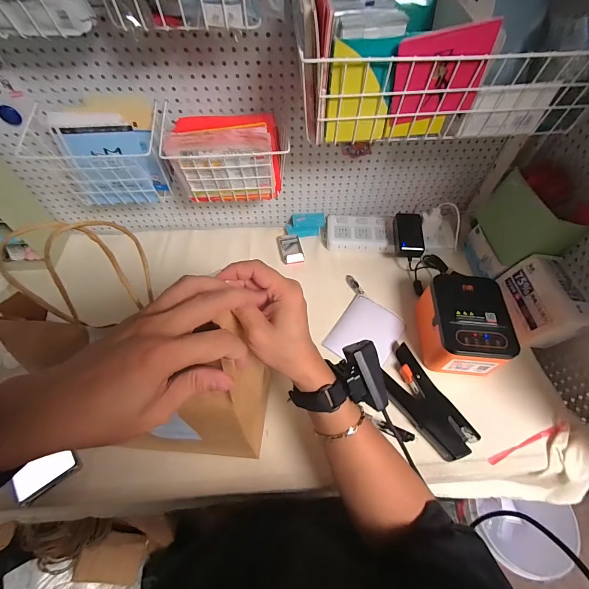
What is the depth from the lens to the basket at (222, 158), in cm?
50.2
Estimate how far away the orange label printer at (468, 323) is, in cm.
50.8
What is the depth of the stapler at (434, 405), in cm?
47.7
